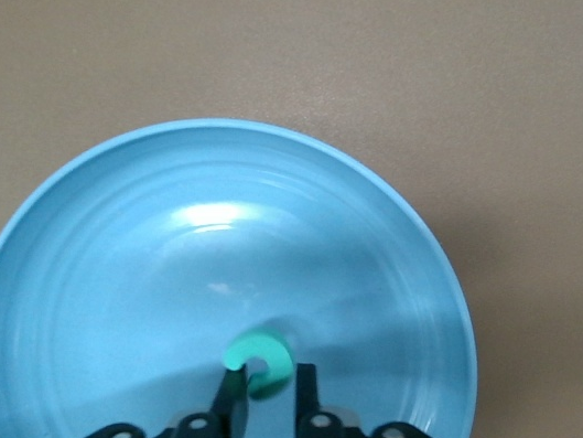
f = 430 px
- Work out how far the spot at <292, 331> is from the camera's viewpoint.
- About 17.8cm.
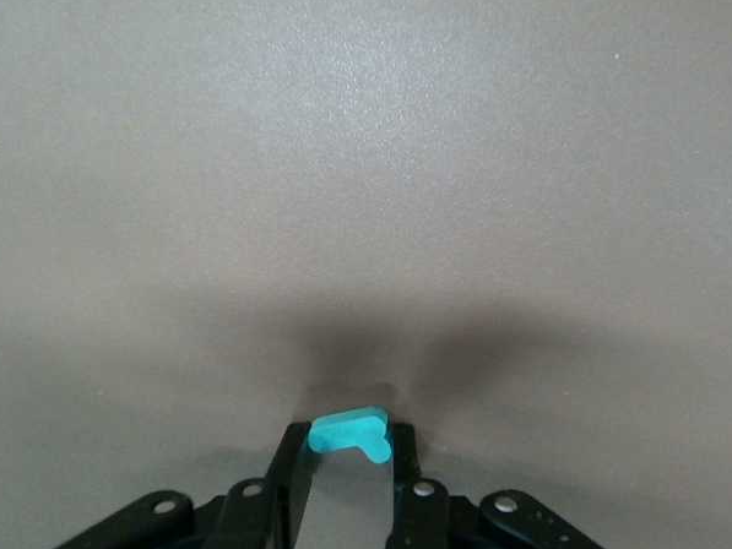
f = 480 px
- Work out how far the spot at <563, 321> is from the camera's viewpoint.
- About 14.8cm.
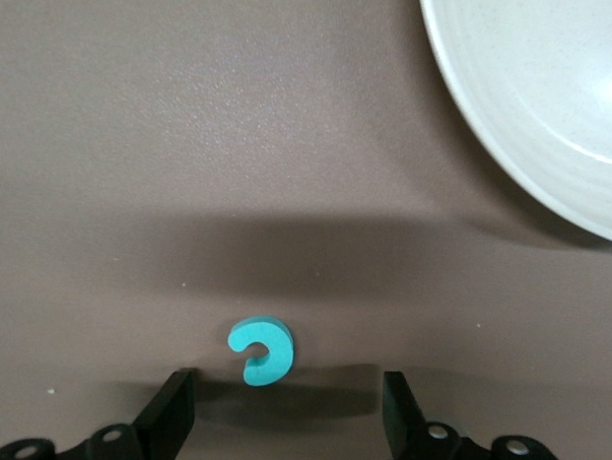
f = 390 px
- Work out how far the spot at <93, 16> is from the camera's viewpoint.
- About 13.5cm.
